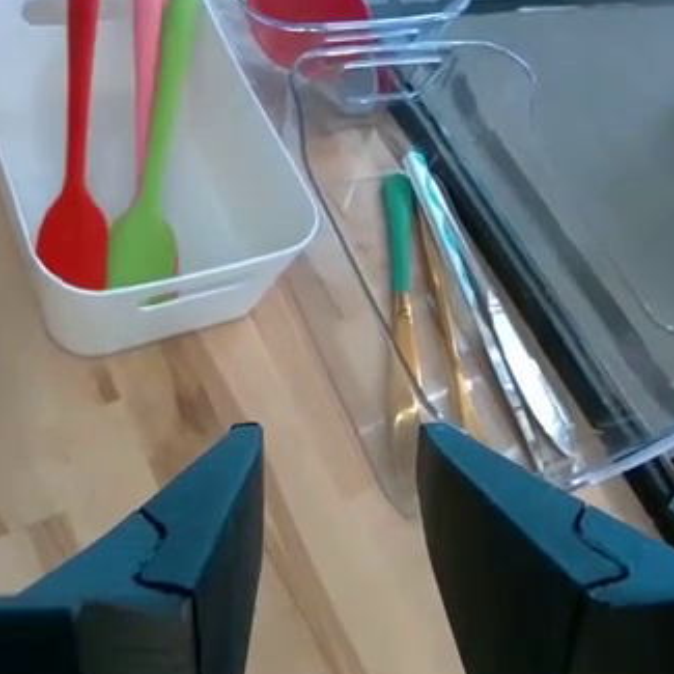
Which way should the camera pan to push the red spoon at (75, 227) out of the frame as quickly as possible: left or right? right
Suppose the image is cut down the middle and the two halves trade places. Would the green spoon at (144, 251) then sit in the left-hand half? no
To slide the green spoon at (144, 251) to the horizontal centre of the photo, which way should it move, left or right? right
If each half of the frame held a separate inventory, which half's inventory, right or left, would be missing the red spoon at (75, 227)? right
